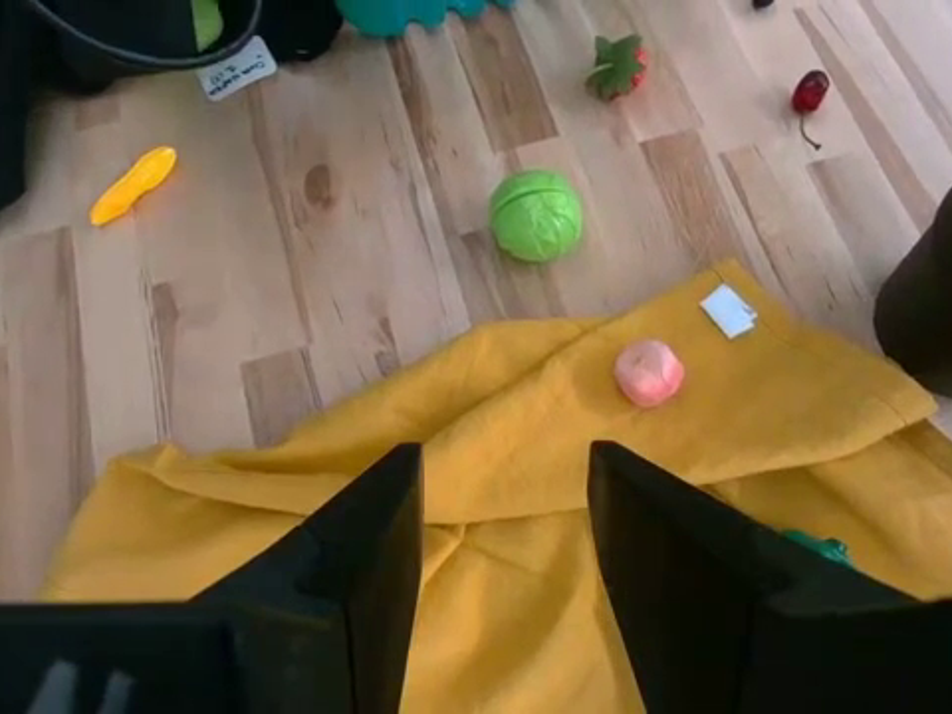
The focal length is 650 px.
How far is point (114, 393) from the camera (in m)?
0.361
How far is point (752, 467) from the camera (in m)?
0.307
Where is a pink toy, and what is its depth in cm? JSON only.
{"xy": [649, 371], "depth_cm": 31.3}
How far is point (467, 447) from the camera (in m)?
0.315
